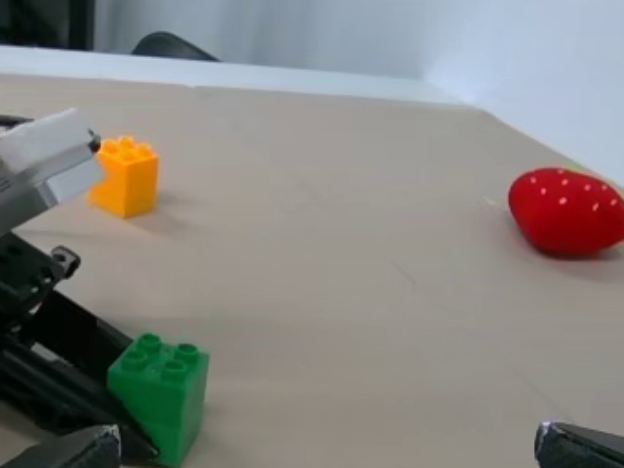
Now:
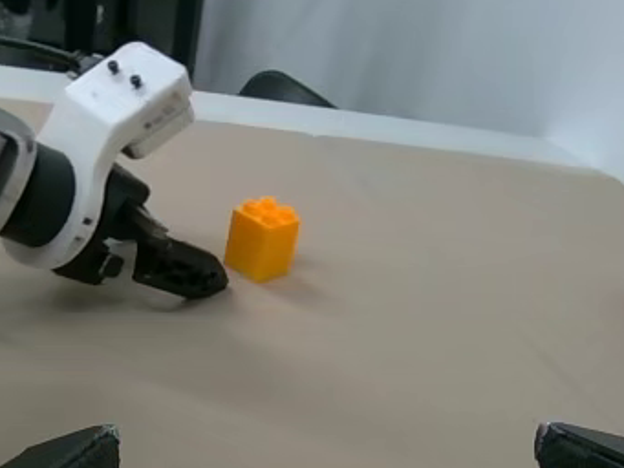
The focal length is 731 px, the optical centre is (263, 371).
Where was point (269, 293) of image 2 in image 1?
[135, 228]
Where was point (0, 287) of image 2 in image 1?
out of view
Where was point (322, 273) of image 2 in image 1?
[190, 208]
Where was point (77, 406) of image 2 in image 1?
out of view
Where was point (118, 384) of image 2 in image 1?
out of view
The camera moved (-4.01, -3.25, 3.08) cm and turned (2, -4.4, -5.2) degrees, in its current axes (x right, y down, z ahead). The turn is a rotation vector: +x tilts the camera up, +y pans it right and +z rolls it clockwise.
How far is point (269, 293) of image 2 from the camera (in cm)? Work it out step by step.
Same point in image 1: (135, 228)
Lens distortion: small
Without the rotation = (135, 228) rotated by (-2, 4.4, 5.2) degrees = (205, 247)
Disparity in x = 205 - 269 = -64 px
Pixels from centre = 205 - 263 = -58 px
Depth = (focal length * move right - pixels from centre * move ahead) / disparity = (731 * (-4.01) - (-58) * 3.08) / (-64) = (-2931.31 - (-178.64)) / (-64) = -2752.67 / (-64) = 43.0 cm
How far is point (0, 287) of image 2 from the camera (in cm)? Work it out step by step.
Same point in image 1: out of view, so can't triangulate
Depth ≈ 36.6 cm
